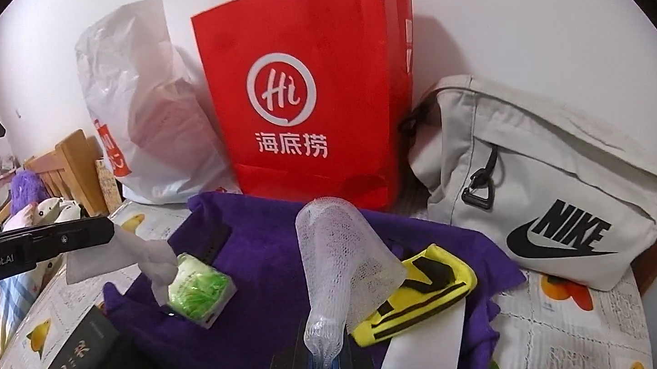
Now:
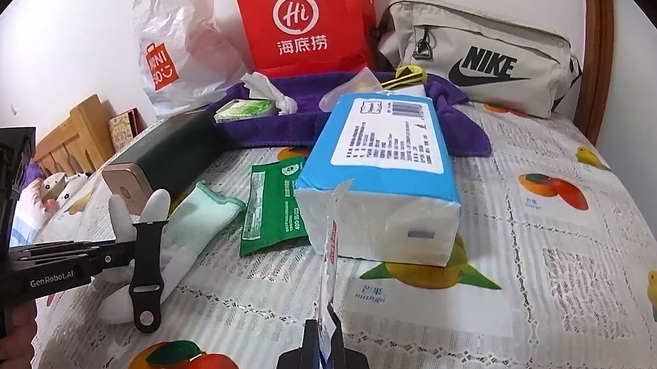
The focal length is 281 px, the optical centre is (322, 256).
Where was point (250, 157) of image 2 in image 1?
out of view
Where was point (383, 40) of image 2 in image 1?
[418, 144]
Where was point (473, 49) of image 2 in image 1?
[559, 204]
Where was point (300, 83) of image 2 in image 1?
[283, 213]
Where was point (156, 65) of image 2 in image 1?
[107, 148]
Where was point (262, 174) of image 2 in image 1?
out of view
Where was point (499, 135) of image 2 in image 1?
out of view
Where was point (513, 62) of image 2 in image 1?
[605, 230]
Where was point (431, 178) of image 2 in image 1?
out of view
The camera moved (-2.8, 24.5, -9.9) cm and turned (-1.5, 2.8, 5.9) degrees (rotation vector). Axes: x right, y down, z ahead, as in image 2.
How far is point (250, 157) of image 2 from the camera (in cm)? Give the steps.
Same point in image 1: out of view, so can't triangulate
Depth ≈ 29.6 cm
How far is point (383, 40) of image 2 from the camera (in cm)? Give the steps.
Same point in image 1: (418, 144)
Lens distortion: too large to triangulate
Depth ≈ 38.1 cm
